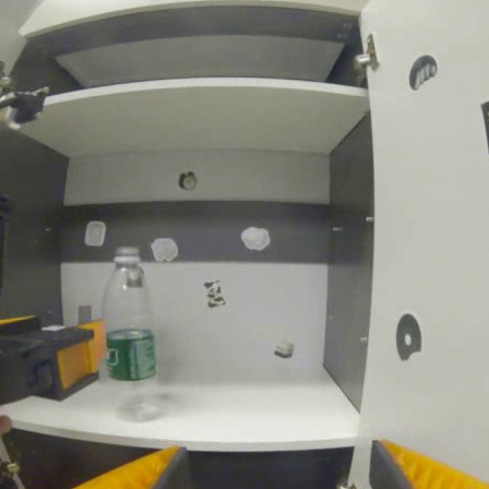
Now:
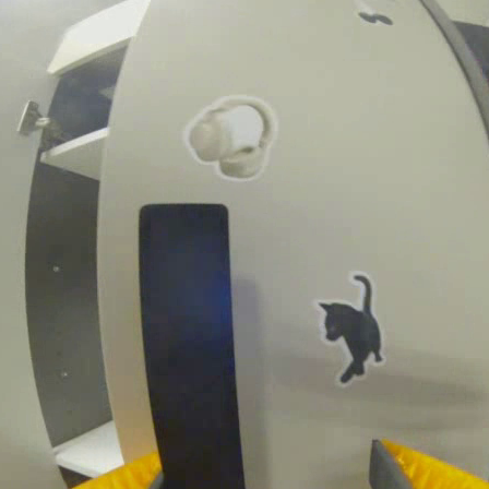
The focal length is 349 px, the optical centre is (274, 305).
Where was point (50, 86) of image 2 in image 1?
[18, 48]
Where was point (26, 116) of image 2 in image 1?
out of view
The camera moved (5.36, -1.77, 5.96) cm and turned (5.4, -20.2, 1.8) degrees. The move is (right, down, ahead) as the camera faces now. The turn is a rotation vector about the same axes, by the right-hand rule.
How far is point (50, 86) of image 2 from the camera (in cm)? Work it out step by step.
In image 1: (18, 48)
Lens distortion: too large to triangulate
Depth ≈ 30.4 cm
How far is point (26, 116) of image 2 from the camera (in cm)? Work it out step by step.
In image 1: out of view, so can't triangulate
Depth ≈ 28.3 cm
